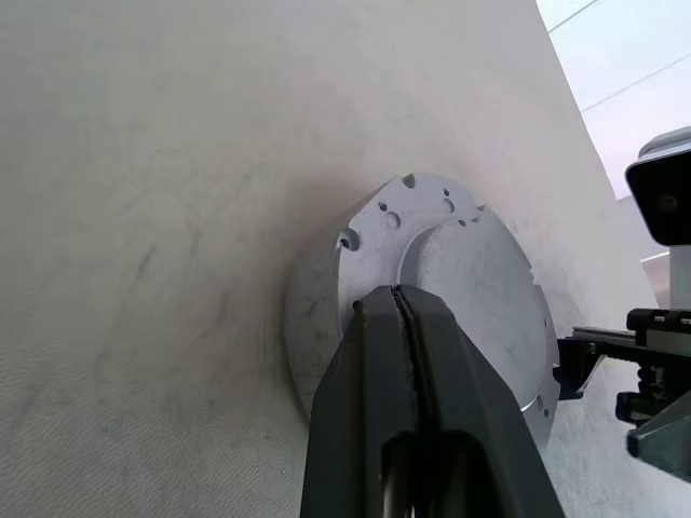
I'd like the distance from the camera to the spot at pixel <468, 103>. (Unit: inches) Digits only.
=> 10.6
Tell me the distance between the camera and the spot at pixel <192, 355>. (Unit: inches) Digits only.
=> 4.0
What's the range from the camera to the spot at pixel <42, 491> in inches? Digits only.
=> 3.0
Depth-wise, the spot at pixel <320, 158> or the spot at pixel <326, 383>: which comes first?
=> spot at pixel <326, 383>
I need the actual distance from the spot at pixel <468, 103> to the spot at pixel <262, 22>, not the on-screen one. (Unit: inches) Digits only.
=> 6.2
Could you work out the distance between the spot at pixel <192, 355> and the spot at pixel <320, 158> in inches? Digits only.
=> 3.3
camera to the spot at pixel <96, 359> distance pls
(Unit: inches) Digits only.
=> 3.5
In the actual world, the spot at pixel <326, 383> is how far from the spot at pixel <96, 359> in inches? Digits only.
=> 2.1
